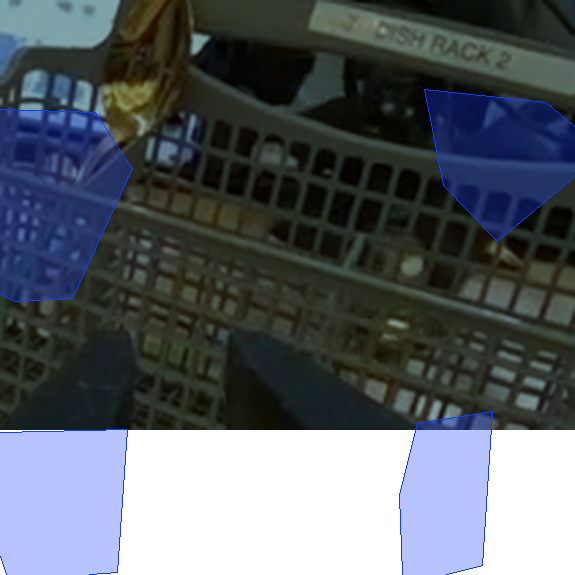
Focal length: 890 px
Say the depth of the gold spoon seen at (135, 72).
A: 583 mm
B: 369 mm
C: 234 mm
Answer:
B
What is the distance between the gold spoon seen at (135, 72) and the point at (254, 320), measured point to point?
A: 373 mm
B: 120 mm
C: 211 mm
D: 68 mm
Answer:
B
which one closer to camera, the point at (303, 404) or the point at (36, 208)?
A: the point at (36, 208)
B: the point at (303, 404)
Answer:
B
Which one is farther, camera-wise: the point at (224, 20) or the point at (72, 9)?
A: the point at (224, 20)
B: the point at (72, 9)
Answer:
B
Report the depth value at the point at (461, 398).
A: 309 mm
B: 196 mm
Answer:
A
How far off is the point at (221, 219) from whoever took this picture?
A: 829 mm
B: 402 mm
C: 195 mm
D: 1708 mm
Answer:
B
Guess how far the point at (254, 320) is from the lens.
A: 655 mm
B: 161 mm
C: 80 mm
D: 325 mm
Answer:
D
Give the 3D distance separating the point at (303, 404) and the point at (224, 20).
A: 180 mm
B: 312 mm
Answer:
B
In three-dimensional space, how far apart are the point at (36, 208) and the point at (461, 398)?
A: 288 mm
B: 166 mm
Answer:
B
